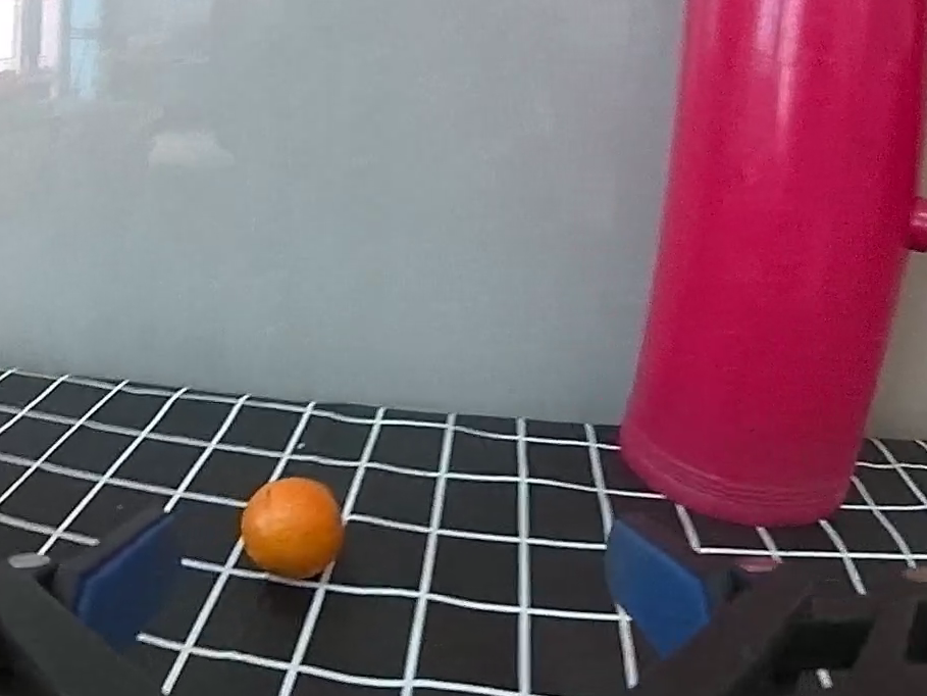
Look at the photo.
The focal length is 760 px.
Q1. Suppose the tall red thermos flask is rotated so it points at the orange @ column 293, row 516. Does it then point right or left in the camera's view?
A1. Left

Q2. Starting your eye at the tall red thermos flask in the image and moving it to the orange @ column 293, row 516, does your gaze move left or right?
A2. Left

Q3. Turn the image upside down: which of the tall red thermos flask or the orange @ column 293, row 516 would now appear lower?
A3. The tall red thermos flask

